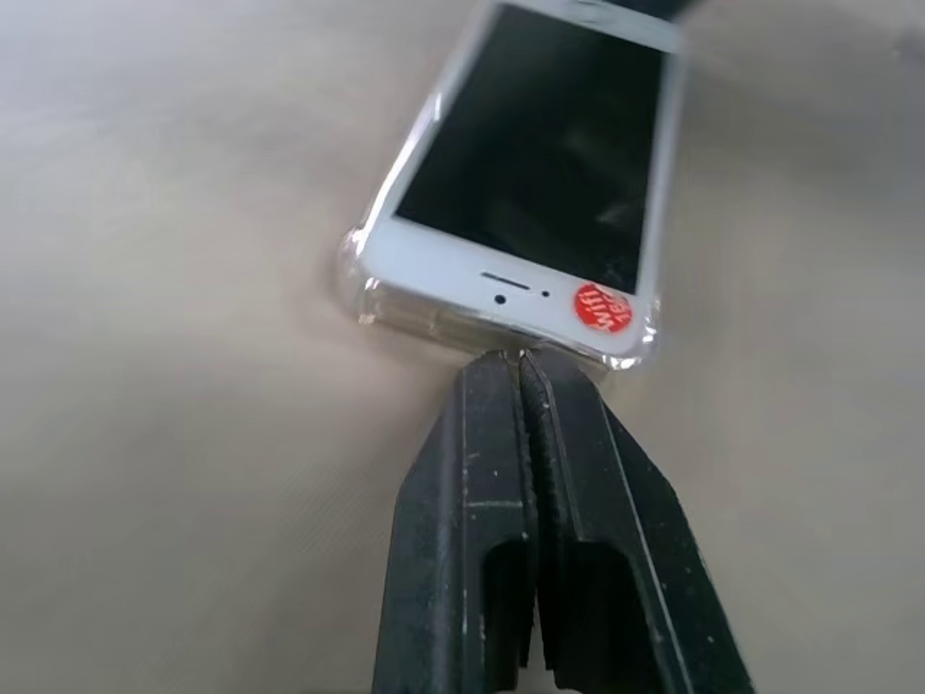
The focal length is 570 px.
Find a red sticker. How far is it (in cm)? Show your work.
Location: (604, 311)
Opposite edges: (575, 297), (629, 322)
Size in pixels = √((629 − 575)² + (322 − 297)²) = 60 px
Physical size ≈ 1.1 cm
Distance from the camera = focal length × physical size / size in pixels = 570 × 1.1 / 60 = 10.4 cm
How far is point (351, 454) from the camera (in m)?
0.10
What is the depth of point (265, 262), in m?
0.11
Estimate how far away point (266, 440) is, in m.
0.09
